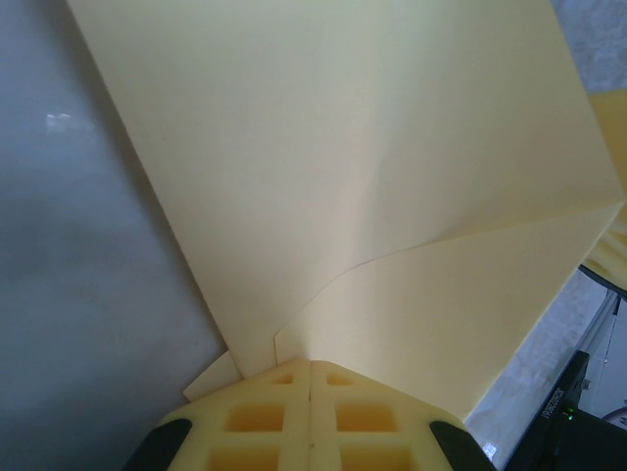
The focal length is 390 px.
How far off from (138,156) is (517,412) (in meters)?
0.302

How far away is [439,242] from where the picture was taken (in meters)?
0.121

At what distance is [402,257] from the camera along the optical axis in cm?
11.3

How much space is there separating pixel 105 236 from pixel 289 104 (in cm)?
4.2

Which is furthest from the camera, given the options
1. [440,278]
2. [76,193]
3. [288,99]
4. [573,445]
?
[573,445]

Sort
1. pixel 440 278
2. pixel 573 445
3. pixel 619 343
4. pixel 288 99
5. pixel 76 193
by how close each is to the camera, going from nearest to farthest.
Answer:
1. pixel 76 193
2. pixel 288 99
3. pixel 440 278
4. pixel 573 445
5. pixel 619 343

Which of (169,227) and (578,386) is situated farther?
(578,386)

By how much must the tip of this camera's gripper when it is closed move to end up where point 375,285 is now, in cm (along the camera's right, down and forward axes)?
(1.8, -2.1, 1.4)

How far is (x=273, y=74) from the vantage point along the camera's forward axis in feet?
0.236

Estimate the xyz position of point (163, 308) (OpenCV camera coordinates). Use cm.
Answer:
(-2.5, 1.2, 6.7)

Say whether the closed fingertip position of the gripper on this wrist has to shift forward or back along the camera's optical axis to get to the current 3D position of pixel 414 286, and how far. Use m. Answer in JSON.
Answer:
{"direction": "forward", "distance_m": 0.025}

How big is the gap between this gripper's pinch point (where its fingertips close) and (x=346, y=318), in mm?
18

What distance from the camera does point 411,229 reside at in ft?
0.370

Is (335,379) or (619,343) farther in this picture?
(619,343)

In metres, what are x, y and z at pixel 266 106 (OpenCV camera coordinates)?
(-0.008, -0.025, 0.073)

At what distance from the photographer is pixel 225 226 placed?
7.1 centimetres

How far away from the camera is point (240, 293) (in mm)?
77

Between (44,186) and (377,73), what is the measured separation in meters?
0.073

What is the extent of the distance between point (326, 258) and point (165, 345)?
0.041m

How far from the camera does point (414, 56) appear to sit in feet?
0.324

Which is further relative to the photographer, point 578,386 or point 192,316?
point 578,386

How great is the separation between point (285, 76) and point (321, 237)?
0.036m

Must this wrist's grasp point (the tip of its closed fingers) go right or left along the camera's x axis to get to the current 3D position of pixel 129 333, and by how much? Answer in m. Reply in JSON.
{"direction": "left", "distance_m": 0.030}

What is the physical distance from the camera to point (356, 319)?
10.5 centimetres

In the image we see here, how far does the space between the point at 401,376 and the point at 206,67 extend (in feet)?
0.351

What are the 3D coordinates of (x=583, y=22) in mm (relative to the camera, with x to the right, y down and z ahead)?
(132, -103, 182)

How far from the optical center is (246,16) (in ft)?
0.212
